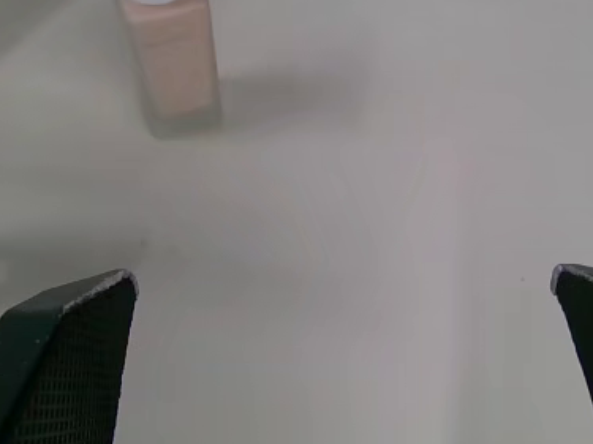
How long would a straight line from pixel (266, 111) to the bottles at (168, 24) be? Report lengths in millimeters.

63 millimetres

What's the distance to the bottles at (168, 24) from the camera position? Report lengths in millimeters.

229 millimetres

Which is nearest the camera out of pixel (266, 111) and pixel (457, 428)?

Pixel (457, 428)

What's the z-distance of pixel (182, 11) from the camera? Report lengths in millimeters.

227 millimetres

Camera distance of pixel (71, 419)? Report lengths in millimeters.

72 millimetres

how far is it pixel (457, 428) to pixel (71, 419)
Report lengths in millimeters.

153 millimetres

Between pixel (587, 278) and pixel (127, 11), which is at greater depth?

Pixel (127, 11)

